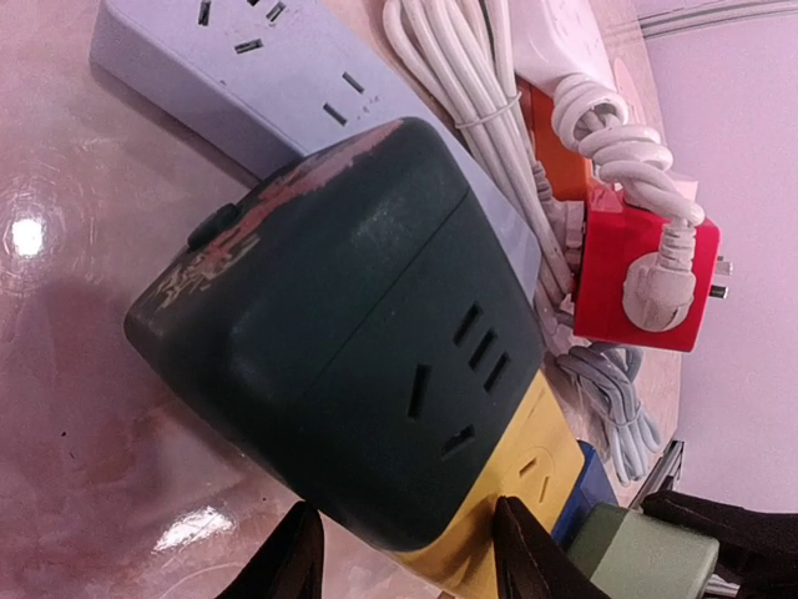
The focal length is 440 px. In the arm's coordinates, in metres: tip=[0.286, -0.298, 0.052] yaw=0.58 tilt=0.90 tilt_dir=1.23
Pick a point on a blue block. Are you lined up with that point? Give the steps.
Blue block: pixel (594, 489)
Spot straight below the gripper: (405, 518)
Gap right in the image ≈ 0.072 m
Gap up in the image ≈ -0.014 m, after correcting for the viewing angle (in raw pixels, the point is above the landing spot)
Image right, in the arm's axes = (cos(yaw), sin(yaw)) = (cos(0.58), sin(0.58)) = (0.836, 0.548)
Image up, in the arm's axes = (-sin(yaw), cos(yaw)) = (-0.548, 0.836)
Move = gap right × image right + gap up × image up = 0.072 × (0.836, 0.548) + (-0.014) × (-0.548, 0.836) = (0.068, 0.028) m
Goal = tip + move = (0.286, -0.298) + (0.068, 0.028) = (0.354, -0.270) m
Distance to move = √(0.068² + 0.028²) = 0.074 m
Lined up (within 0.02 m)? 0.074 ≥ 0.02, so no
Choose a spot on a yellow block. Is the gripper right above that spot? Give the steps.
Yellow block: pixel (536, 462)
Spot straight below the gripper: (405, 518)
Gap right in the image ≈ 0.033 m
Gap up in the image ≈ 0.008 m
Image right, in the arm's axes = (cos(yaw), sin(yaw)) = (cos(0.58), sin(0.58)) = (0.836, 0.548)
Image up, in the arm's axes = (-sin(yaw), cos(yaw)) = (-0.548, 0.836)
Move = gap right × image right + gap up × image up = 0.033 × (0.836, 0.548) + 0.008 × (-0.548, 0.836) = (0.023, 0.025) m
Goal = tip + move = (0.286, -0.298) + (0.023, 0.025) = (0.309, -0.273) m
Distance to move = √(0.023² + 0.025²) = 0.034 m
Lined up (within 0.02 m)? 0.034 ≥ 0.02, so no
